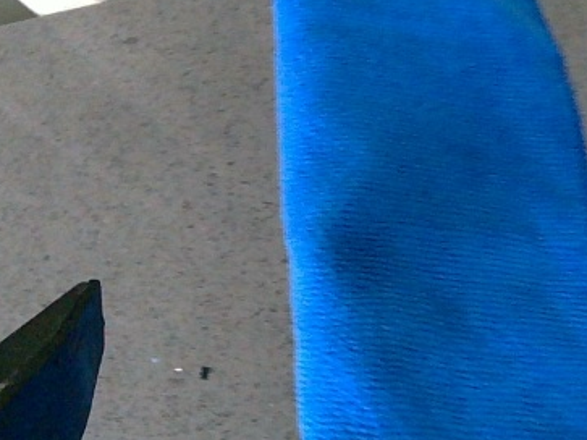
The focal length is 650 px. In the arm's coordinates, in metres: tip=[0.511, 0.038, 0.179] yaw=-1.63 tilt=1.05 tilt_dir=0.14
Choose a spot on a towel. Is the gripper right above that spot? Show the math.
Towel: pixel (466, 401)
Spot straight below the gripper: (441, 410)
Gap right in the picture ≈ 0.008 m
Gap up in the picture ≈ 0.002 m
Picture right, in the arm's axes = (cos(yaw), sin(yaw)) = (cos(-1.63), sin(-1.63)) = (-0.059, -0.998)
Picture up, in the arm's axes = (-sin(yaw), cos(yaw)) = (0.998, -0.059)
Move = gap right × picture right + gap up × picture up = 0.008 × (-0.059, -0.998) + 0.002 × (0.998, -0.059) = (0.002, -0.008) m
New position = tip + move = (0.511, 0.038) + (0.002, -0.008) = (0.513, 0.030) m
Length of the move = √(0.002² + (-0.008)²) = 0.008 m
Lined up (within 0.02 m)? 0.008 < 0.02, so yes
